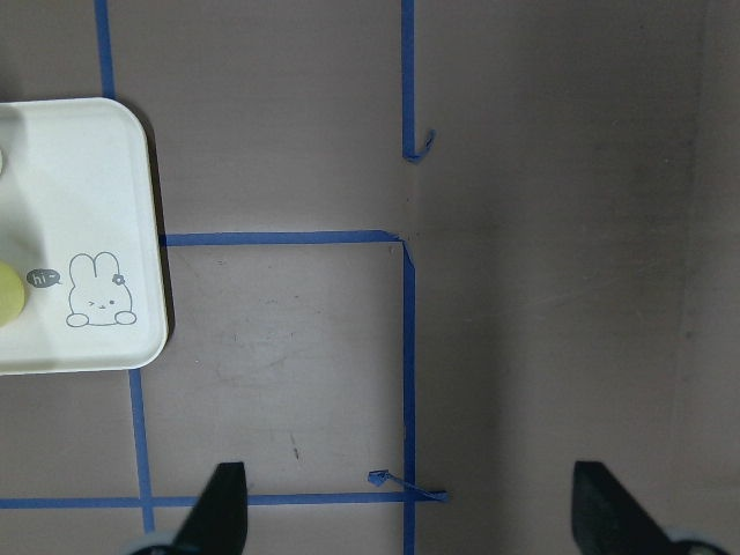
Query: Measure the point at (x=583, y=59) to the point at (x=96, y=464), straight line. (Unit: inches)
Result: approximately 21.4 inches
Query: So how far away from us is the point at (x=583, y=59) in this picture (inches)?
Result: approximately 16.9 inches
Query: For this image, is the point at (x=407, y=464) less than 10 inches away from the camera? Yes or no?
Result: no
Query: Let me know the depth of the point at (x=327, y=214). (Unit: inches)
Result: approximately 17.7 inches
Query: Camera distance of the point at (x=194, y=445) (inches)?
Result: approximately 19.0 inches
Query: Tell me the distance from the viewpoint to the point at (x=219, y=67). (Unit: inches)
Result: approximately 16.8 inches
Query: What is the distance between the camera and the point at (x=96, y=490) (inches)?
Result: approximately 19.2 inches
